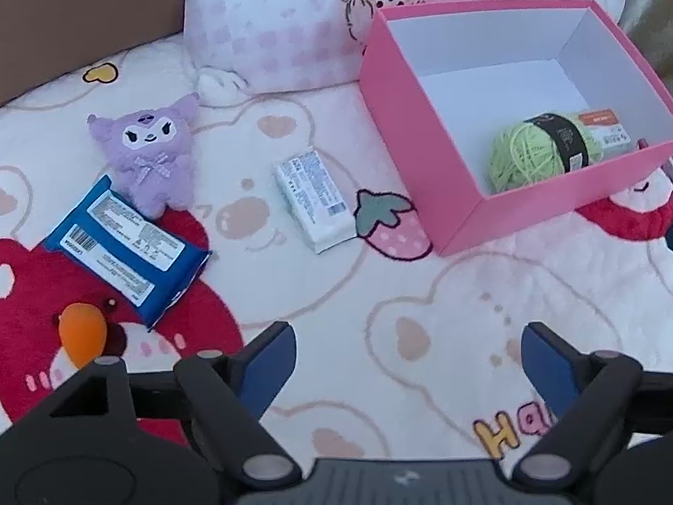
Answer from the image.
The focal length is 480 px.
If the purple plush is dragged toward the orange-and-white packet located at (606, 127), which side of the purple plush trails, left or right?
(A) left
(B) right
(A)
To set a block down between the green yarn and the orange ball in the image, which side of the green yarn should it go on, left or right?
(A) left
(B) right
(A)
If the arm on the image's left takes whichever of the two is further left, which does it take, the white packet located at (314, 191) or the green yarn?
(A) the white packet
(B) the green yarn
(A)
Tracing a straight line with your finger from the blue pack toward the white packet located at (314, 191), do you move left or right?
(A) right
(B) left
(A)
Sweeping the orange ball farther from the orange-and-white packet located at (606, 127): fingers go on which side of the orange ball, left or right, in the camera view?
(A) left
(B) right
(B)
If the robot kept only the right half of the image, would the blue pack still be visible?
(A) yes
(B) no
(B)
